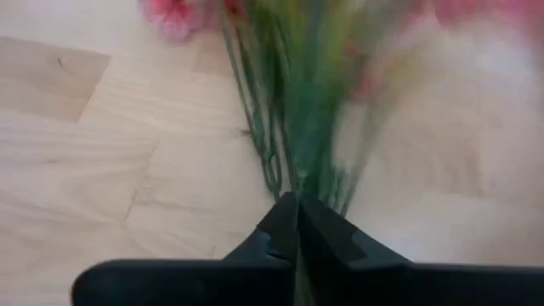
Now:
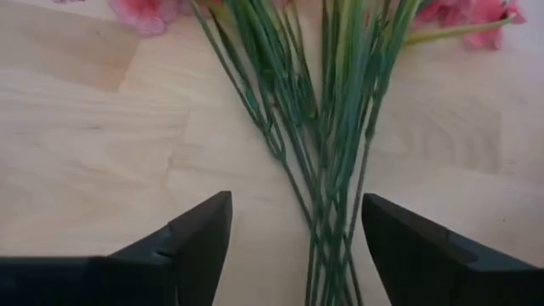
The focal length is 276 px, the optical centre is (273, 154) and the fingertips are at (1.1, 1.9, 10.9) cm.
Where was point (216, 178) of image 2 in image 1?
[186, 213]
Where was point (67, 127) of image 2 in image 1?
[19, 163]
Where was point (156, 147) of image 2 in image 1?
[118, 181]
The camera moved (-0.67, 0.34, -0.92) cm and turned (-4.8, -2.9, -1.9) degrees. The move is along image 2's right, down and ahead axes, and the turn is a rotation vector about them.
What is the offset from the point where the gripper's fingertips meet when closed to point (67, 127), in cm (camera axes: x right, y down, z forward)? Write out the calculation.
In image 1: (19, 163)
Lens distortion: small
With the camera's turn undone = (19, 163) rotated by (4.8, 2.9, 1.9) degrees = (43, 132)
Parallax in x = 43 - 67 = -24 px
Pixels from centre = 43 - 273 = -230 px
Depth = (focal length * move right - pixels from centre * move ahead) / parallax = (276 * (-0.67) - (-230) * (-0.92)) / (-24) = (-184.92 - 211.6) / (-24) = -396.52 / (-24) = 16.5 cm
Right of the camera ~ -12.5 cm
Down from the camera ~ -1.6 cm
Offset = (right, down, depth) - fingertips = (-12.5, -1.6, 16.5) - (1.1, 1.9, 10.9) = (-13.6, -3.5, 5.6) cm
Between the fingers? no
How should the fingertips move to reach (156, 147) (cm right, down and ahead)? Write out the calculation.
In image 1: (118, 181)
Lens distortion: small
With the camera's turn undone = (118, 181) rotated by (4.8, 2.9, 1.9) degrees = (136, 153)
Parallax in x = 136 - 156 = -20 px
Pixels from centre = 136 - 273 = -137 px
Depth = (focal length * move right - pixels from centre * move ahead) / parallax = (276 * (-0.67) - (-137) * (-0.92)) / (-20) = (-184.92 - 126.04) / (-20) = -310.96 / (-20) = 15.5 cm
Right of the camera = (x - centre x) * depth / focal length = (156 - 273) * 15.5 / 276 = -6.6 cm
Down from the camera = (y - centre y) * depth / focal length = (147 - 154) * 15.5 / 276 = -0.4 cm
Offset = (right, down, depth) - fingertips = (-6.6, -0.4, 15.5) - (1.1, 1.9, 10.9) = (-7.7, -2.3, 4.6) cm
Between the fingers? no
